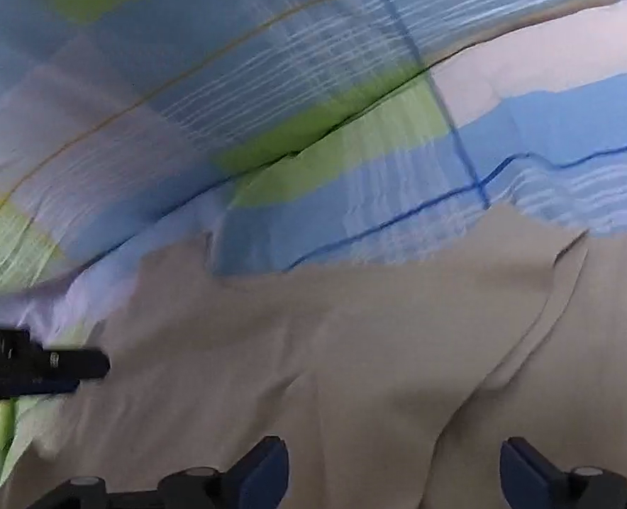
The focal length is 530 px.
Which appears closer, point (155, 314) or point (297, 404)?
point (297, 404)

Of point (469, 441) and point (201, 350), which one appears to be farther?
point (201, 350)

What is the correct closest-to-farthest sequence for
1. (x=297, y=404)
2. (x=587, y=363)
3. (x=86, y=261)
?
(x=587, y=363) → (x=297, y=404) → (x=86, y=261)

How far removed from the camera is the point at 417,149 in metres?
0.317

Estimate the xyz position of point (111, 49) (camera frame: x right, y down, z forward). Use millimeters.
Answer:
(-141, -142, 321)

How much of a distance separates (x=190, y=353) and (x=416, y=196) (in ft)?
0.520

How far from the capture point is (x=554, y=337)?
0.185 m

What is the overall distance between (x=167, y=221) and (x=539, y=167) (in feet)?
0.949

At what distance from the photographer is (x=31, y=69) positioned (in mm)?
322

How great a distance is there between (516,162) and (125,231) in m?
0.313

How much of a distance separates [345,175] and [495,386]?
19.0 cm

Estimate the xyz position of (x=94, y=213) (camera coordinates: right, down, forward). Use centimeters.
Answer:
(-18.2, -3.9, 41.0)

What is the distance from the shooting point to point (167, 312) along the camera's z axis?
0.339 metres

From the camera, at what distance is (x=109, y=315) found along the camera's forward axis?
39.2cm

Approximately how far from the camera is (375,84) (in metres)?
0.359

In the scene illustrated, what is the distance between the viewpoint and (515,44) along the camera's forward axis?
335 millimetres

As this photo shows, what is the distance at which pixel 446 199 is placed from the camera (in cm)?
27.4

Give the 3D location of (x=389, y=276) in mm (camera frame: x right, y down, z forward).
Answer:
(37, 10, 255)

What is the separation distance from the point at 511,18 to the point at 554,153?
0.459 ft

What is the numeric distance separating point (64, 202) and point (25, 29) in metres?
0.149

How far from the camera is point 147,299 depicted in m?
0.367

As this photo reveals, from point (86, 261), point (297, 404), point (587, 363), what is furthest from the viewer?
point (86, 261)

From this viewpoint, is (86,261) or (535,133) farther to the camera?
(86,261)
